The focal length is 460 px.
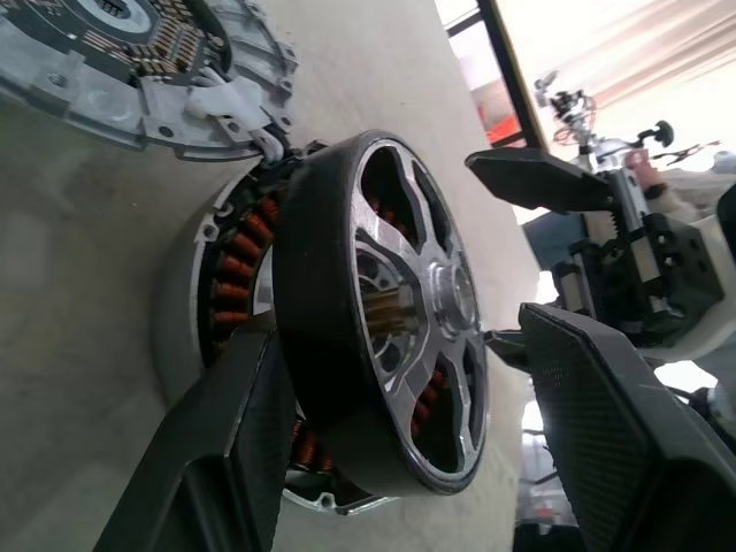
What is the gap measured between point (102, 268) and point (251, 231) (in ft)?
0.13

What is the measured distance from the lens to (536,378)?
9.6 centimetres

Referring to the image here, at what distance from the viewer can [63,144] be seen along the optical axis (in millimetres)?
115

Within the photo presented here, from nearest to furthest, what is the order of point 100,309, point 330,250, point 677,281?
point 330,250 → point 100,309 → point 677,281

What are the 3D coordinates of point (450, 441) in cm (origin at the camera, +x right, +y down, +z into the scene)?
(2.2, 4.1, 11.6)

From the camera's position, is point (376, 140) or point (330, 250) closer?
point (330, 250)

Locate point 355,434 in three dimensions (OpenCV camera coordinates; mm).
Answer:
(-2, 27, 81)

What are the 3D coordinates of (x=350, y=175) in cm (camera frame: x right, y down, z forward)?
(-0.3, -2.1, 9.0)

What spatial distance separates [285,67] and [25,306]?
0.11m

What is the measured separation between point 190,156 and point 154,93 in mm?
17

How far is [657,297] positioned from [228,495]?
16.6cm

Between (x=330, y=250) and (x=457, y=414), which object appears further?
(x=457, y=414)

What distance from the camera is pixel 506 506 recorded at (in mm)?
288

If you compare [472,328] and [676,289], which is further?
[676,289]

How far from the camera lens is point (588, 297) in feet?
0.59

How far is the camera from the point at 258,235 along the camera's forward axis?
0.433 feet

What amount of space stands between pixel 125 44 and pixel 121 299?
65 mm

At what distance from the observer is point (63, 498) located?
0.09 meters

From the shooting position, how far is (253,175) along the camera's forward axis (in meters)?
0.14

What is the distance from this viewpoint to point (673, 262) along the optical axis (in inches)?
6.60

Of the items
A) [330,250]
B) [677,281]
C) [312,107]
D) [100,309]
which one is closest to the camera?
[330,250]

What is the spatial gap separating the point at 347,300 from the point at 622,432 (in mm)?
45

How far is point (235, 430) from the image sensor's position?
0.06 m
